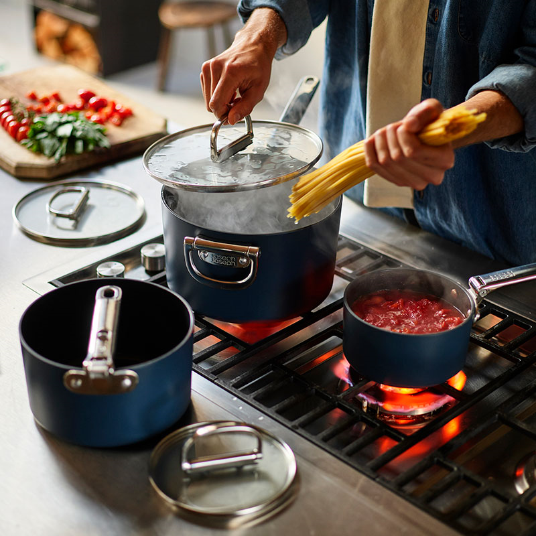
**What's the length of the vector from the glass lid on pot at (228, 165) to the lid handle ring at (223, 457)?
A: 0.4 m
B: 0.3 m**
A

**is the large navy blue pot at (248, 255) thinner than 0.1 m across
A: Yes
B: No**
B

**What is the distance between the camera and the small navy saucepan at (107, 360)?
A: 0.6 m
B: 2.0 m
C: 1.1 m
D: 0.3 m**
C

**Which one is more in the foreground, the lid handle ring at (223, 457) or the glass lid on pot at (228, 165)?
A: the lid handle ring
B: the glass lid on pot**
A

